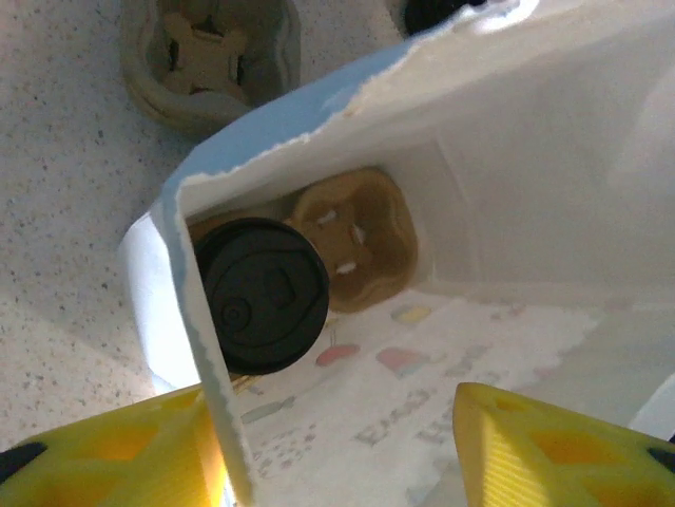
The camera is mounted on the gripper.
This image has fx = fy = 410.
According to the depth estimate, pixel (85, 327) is 27 cm from the camera.
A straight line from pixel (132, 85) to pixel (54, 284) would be 14 cm long.
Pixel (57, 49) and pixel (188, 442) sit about 31 cm from each other.
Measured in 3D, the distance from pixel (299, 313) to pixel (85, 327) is 15 cm.
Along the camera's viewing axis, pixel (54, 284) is 26 cm out.
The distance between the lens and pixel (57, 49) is 27 cm.
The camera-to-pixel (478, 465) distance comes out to 8 cm.
